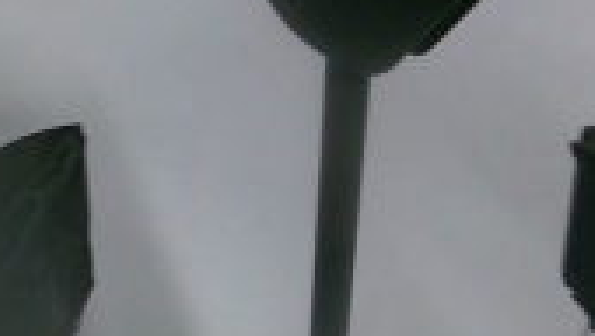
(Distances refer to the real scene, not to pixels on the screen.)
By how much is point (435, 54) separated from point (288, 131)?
0.072 m

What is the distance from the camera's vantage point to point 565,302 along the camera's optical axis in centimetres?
21.5

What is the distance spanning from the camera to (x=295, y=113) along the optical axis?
28.4 centimetres

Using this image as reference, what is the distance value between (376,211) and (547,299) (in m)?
0.057

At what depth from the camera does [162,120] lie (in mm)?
285

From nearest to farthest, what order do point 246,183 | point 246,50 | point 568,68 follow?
point 246,183, point 568,68, point 246,50

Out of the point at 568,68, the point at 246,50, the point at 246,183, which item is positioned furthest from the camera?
the point at 246,50

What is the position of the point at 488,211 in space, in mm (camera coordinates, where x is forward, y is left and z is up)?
(242, -59, -13)

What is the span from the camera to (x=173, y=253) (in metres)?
0.238

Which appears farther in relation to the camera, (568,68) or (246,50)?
(246,50)

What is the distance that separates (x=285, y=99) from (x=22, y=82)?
0.111m

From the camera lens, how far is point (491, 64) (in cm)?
29.6

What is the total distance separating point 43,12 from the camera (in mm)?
350

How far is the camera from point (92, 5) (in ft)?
1.150

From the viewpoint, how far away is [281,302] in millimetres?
222

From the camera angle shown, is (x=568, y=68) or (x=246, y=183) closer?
(x=246, y=183)

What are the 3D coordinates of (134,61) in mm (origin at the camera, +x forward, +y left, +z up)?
(315, 69, 45)

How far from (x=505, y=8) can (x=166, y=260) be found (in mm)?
183

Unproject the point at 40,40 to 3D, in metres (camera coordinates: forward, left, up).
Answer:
(0.332, 0.115, 0.057)

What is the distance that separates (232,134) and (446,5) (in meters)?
0.202

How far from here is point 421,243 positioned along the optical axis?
0.234 metres

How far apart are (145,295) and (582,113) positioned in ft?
0.535
